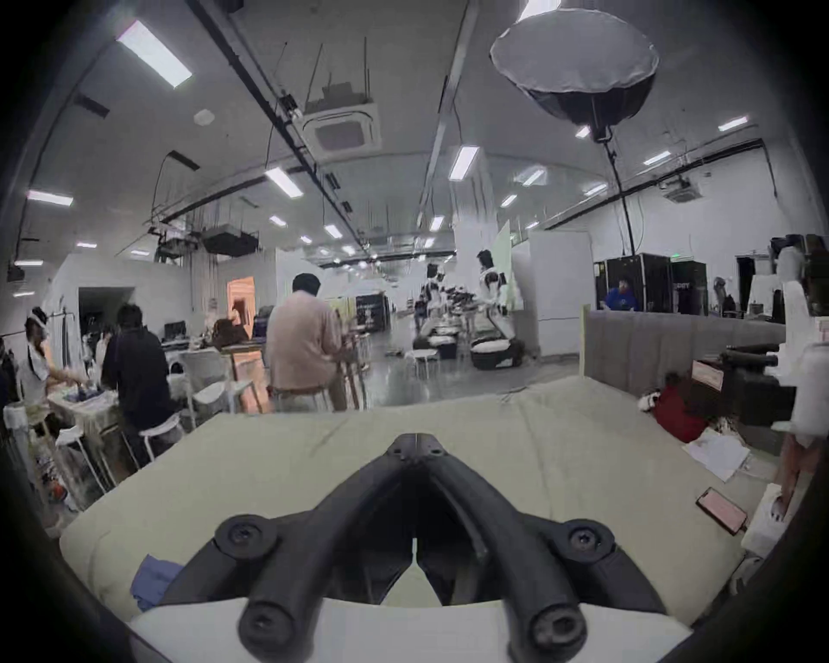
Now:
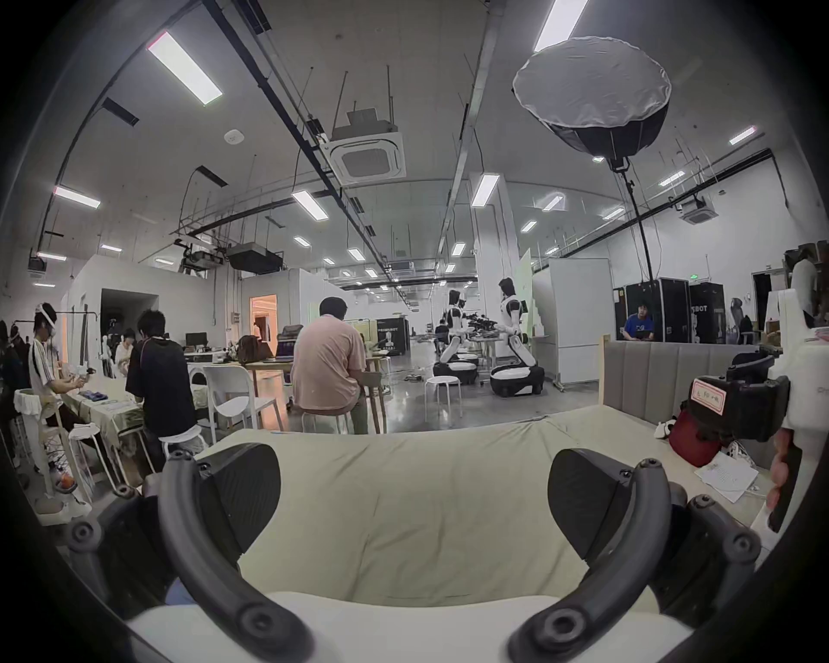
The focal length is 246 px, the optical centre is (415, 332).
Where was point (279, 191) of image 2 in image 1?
[251, 170]
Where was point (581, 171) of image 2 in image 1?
[563, 146]
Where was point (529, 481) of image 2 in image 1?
[508, 455]
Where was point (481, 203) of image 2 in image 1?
[460, 176]
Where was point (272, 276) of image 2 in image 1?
[248, 258]
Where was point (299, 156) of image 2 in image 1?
[272, 133]
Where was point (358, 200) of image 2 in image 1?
[333, 176]
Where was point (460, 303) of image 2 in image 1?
[438, 277]
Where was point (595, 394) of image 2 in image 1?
[576, 366]
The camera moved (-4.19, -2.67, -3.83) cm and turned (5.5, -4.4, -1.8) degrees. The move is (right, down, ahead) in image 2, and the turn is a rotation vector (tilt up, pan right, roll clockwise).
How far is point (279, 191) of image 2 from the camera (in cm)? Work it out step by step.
Same point in image 1: (251, 170)
Lens distortion: too large to triangulate
Depth by eye ≈ 506.1 cm
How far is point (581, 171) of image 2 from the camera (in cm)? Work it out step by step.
Same point in image 1: (563, 146)
Lens distortion: too large to triangulate
Depth by eye ≈ 472.3 cm
